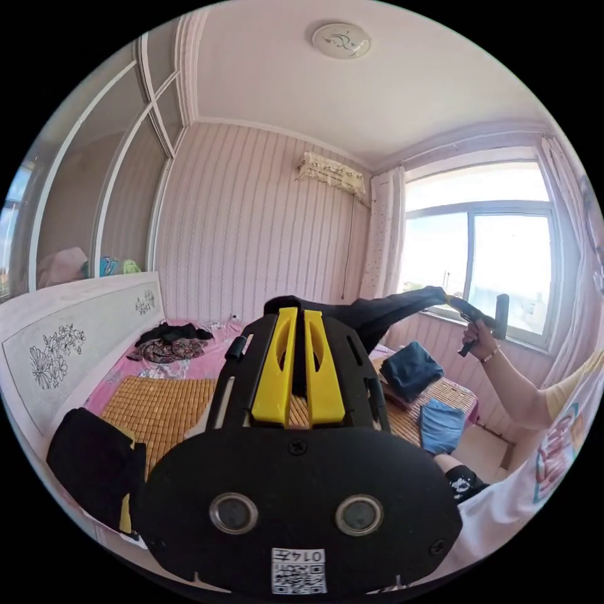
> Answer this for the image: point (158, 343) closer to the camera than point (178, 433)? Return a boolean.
false
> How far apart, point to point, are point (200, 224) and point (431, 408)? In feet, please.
The direct distance between point (200, 224) and point (431, 408) works out to 7.9 ft.
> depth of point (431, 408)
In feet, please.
From where the picture was taken, point (431, 408) is about 2.2 ft away.
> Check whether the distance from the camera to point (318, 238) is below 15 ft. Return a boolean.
true
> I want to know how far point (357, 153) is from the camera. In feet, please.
From the lens, point (357, 153) is about 6.3 ft away.
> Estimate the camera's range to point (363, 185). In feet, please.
Point (363, 185) appears at a camera distance of 6.8 ft.
